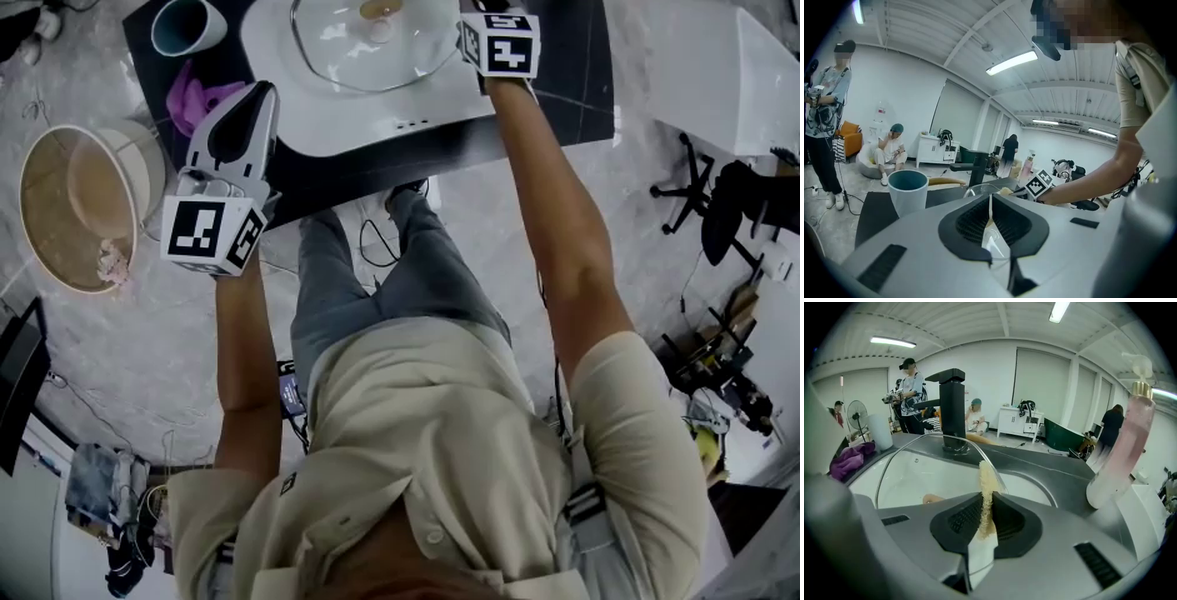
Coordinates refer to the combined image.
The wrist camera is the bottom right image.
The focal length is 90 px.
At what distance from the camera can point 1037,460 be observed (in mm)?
206

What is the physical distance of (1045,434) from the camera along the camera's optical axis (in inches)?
83.94

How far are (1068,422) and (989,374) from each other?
2615 millimetres

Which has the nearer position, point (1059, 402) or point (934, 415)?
point (1059, 402)

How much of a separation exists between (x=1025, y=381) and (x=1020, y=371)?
306 millimetres

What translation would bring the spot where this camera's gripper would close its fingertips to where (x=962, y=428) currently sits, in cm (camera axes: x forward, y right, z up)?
(10.0, -6.5, 10.3)

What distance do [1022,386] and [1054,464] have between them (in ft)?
8.635

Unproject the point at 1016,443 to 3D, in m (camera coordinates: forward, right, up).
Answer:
(2.050, 0.580, 0.123)

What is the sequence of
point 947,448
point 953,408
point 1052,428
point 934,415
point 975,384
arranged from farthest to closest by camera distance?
1. point 934,415
2. point 975,384
3. point 1052,428
4. point 947,448
5. point 953,408

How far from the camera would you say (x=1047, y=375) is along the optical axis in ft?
5.647

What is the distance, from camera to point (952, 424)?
0.185 metres

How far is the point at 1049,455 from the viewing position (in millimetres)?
228

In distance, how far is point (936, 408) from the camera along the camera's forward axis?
109.70 inches

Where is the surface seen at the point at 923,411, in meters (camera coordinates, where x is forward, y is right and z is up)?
(2.650, -2.533, 1.392)

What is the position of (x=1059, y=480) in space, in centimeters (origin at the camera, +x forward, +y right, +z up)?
(14.7, 14.1, -6.6)

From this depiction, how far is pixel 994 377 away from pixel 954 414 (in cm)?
261.6

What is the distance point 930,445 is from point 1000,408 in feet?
6.434

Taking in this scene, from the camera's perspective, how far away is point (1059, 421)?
7.257ft

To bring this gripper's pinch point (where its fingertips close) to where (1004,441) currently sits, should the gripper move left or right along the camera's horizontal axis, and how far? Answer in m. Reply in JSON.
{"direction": "right", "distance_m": 0.317}

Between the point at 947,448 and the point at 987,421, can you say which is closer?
the point at 947,448

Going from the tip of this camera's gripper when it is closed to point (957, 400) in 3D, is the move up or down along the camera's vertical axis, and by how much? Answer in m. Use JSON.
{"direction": "up", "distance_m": 0.157}

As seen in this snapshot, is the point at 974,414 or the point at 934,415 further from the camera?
the point at 934,415

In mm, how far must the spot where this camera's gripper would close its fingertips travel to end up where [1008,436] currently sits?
2359

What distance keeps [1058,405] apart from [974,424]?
2.436 meters

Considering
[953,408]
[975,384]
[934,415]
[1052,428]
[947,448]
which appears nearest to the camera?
[953,408]

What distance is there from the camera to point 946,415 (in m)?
0.176

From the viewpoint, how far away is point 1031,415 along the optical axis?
5.530 ft
